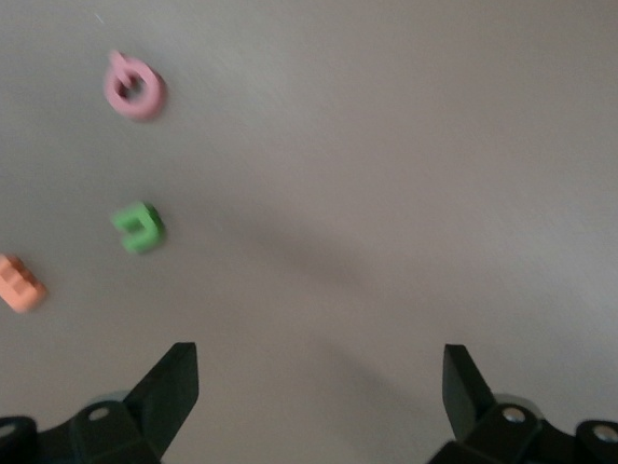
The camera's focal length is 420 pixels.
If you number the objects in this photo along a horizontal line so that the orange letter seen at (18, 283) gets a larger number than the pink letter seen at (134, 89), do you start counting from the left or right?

Right.

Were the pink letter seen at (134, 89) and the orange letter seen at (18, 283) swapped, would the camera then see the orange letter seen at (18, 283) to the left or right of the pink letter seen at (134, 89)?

Right.

